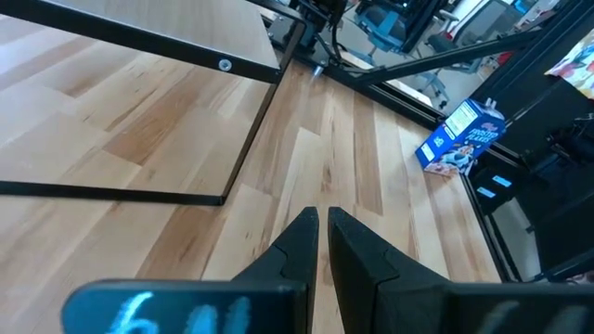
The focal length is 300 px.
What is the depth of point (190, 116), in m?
0.343
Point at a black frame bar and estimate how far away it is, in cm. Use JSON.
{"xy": [52, 15], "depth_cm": 13.6}
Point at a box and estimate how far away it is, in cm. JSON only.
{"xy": [473, 126], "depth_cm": 43.8}
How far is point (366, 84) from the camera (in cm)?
59.0
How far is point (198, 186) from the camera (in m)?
0.283
